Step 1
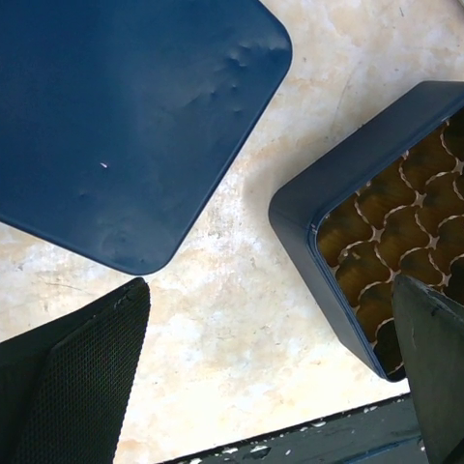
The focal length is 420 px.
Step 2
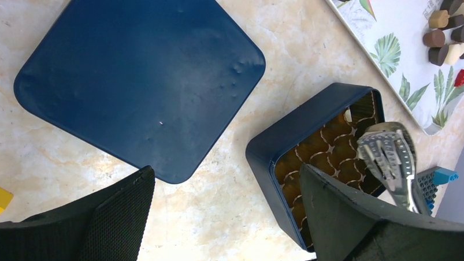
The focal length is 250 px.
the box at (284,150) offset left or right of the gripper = 0.065 metres right
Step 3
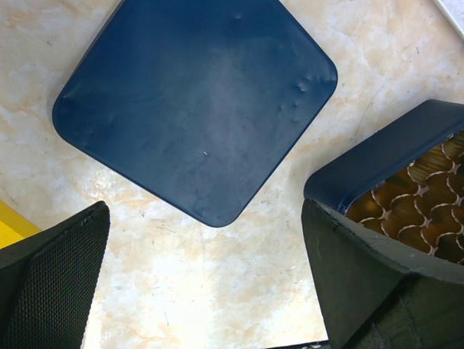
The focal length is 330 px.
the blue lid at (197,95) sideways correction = 0.007 metres left
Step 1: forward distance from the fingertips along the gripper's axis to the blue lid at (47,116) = 0.106 metres
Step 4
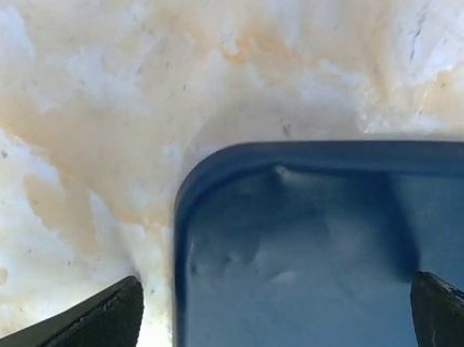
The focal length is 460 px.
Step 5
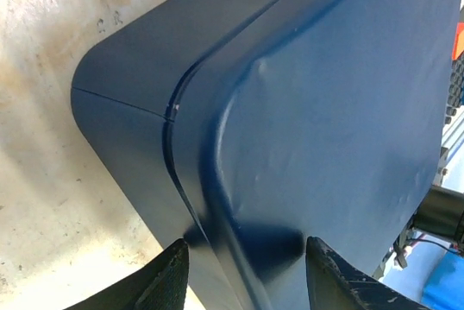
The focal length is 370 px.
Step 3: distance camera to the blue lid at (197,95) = 0.266 metres
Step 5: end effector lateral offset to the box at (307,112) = 0.018 metres right
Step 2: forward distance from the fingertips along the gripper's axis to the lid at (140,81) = 0.116 metres
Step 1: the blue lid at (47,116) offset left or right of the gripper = 0.118 metres left
